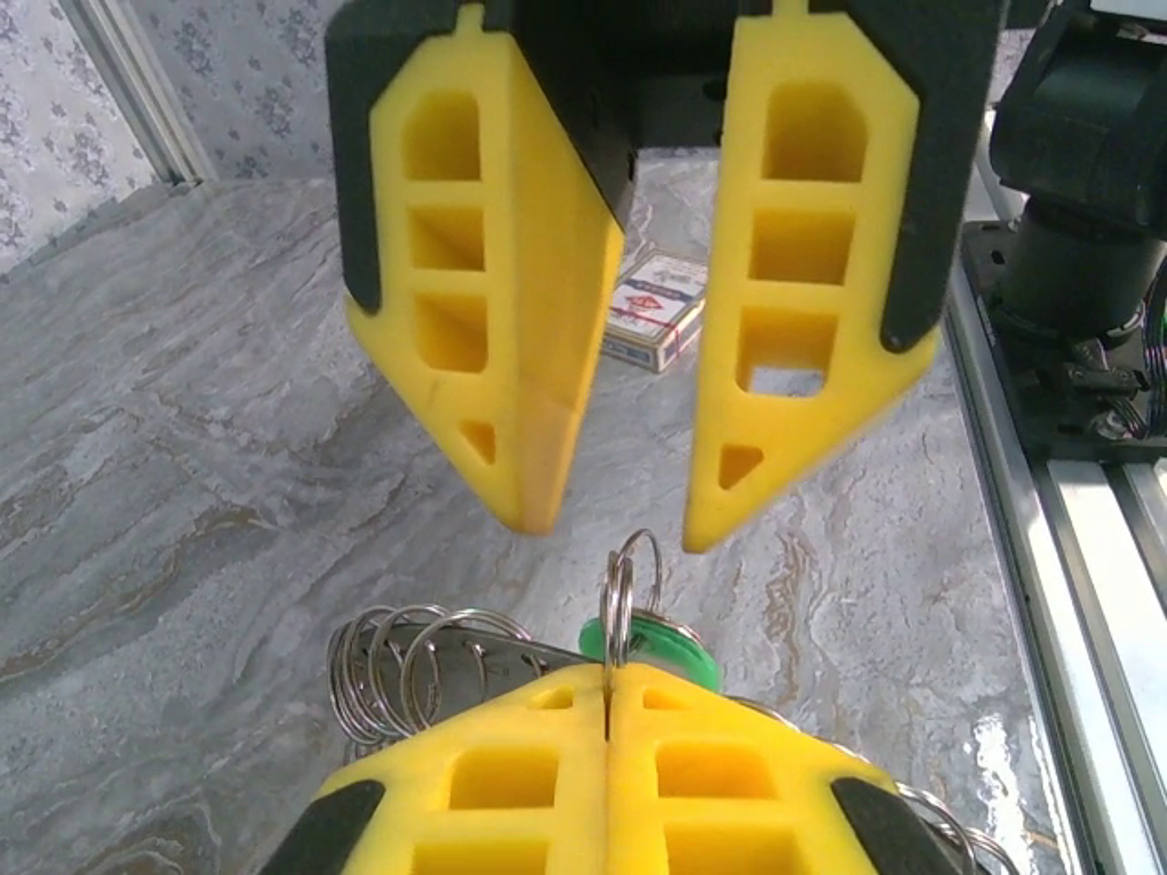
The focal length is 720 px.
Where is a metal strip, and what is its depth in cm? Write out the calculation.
Pixel: (106, 26)
Edge pixels: (116, 101), (164, 74)
Size in the image = √((164 - 116)² + (101 - 74)²) = 55 px
Actual size ≈ 5.4 cm
Distance = focal length × actual size / size in the image = 720 × 5.4 / 55 = 70.7 cm
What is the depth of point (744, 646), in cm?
27.2
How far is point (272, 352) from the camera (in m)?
0.458
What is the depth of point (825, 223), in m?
0.078
